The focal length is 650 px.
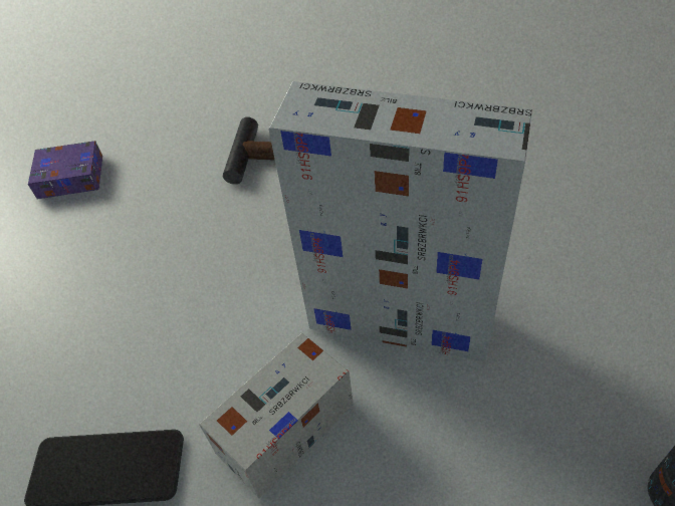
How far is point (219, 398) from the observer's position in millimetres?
702

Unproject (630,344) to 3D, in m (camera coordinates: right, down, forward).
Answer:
(0.320, 0.100, 0.701)

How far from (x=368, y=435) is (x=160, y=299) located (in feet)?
0.99

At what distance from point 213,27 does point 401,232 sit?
74.3 centimetres

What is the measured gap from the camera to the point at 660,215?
81.2 cm

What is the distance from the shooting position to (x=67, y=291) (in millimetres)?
808

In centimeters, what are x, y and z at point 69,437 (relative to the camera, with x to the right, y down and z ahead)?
(-27.1, 18.7, 67.9)

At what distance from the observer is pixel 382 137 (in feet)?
1.65

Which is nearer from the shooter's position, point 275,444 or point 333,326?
point 275,444

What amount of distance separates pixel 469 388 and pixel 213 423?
26.5 centimetres

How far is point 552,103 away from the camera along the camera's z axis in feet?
3.15

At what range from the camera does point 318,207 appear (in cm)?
57.6

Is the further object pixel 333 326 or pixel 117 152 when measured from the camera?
pixel 117 152

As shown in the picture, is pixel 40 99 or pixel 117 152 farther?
pixel 40 99

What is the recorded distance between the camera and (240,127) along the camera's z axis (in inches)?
37.03

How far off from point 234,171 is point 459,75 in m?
0.39

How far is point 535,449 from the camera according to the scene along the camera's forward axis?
638mm

